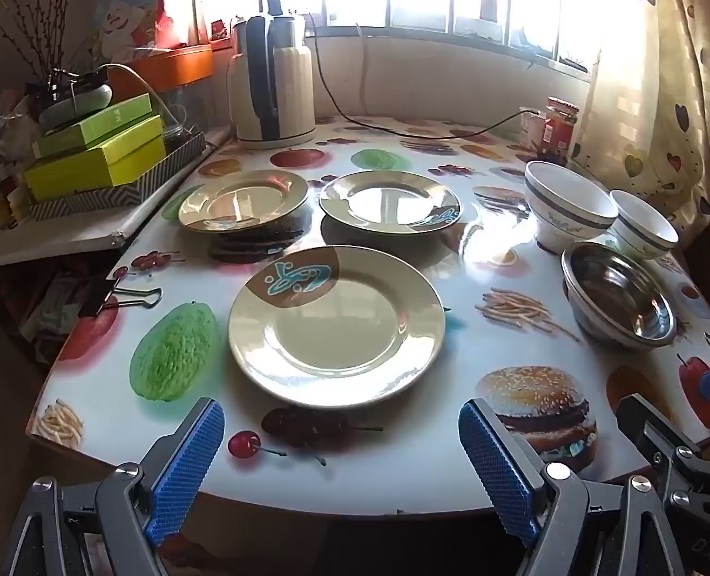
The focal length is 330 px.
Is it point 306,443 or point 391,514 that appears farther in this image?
point 306,443

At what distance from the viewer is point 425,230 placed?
28.6 centimetres

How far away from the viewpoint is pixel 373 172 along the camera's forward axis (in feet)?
1.262

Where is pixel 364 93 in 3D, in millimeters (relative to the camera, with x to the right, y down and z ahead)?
(27, -446, 664)

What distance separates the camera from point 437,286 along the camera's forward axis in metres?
0.262

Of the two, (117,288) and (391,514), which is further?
(117,288)

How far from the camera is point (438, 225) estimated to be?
296mm

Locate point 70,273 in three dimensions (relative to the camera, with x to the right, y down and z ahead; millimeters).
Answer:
(-702, -52, 599)

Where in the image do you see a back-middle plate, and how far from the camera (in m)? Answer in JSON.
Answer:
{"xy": [390, 201], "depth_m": 0.350}

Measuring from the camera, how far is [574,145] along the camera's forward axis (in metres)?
0.614

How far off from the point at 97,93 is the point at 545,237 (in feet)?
2.127

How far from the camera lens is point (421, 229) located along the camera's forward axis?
290mm

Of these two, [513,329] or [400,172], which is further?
[400,172]

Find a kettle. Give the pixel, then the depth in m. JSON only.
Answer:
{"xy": [272, 87], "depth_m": 0.417}

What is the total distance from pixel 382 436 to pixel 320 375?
2.08 inches

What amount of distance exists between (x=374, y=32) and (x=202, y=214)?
0.582 m

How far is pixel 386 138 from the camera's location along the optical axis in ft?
1.819

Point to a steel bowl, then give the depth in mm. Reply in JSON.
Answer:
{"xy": [620, 295], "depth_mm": 244}

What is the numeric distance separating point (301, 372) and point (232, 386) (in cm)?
4.6

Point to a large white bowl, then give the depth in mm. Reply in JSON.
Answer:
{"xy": [570, 204], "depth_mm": 245}

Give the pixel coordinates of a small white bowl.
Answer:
[643, 230]

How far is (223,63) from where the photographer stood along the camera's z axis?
581mm
